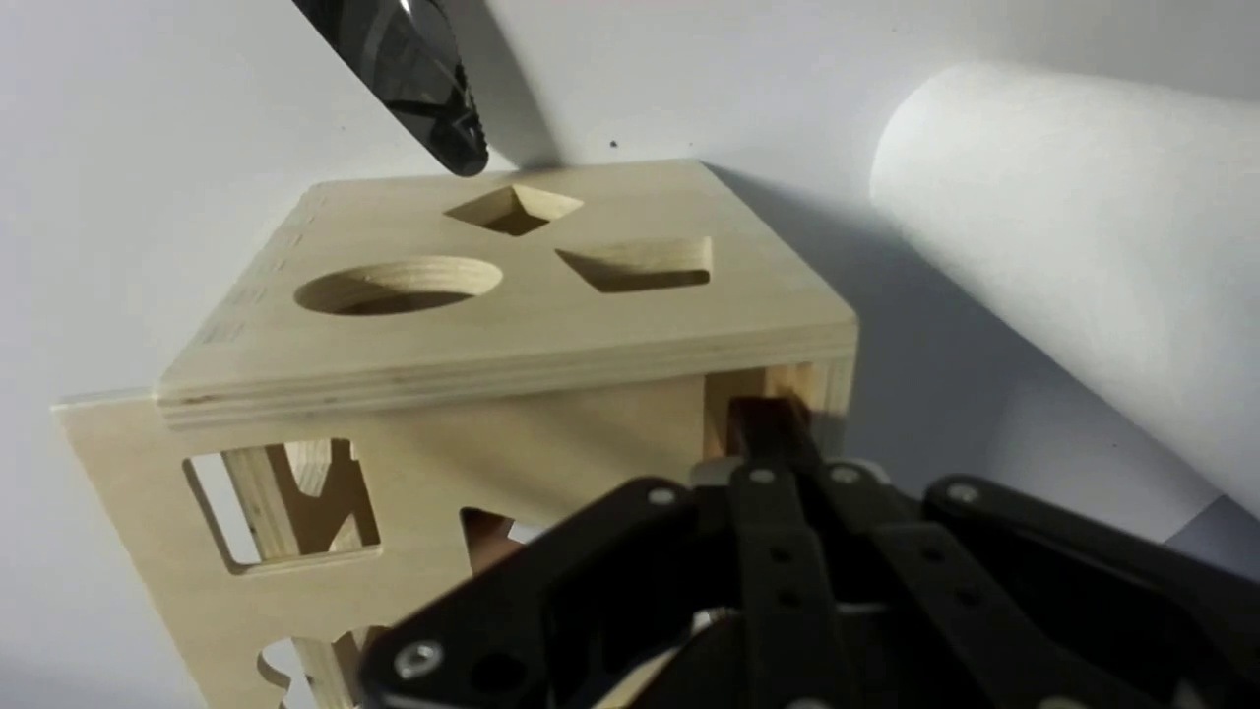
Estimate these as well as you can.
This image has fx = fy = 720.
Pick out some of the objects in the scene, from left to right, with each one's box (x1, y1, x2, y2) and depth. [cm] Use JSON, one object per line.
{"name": "wooden shape sorter box", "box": [56, 161, 857, 709], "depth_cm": 14.0}
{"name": "white paper roll", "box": [870, 64, 1260, 516], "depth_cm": 18.0}

